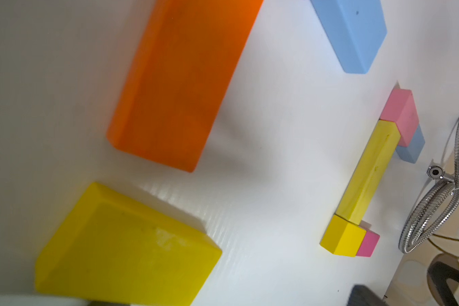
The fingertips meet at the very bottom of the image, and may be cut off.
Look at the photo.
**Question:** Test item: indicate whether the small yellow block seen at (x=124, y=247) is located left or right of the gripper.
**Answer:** left

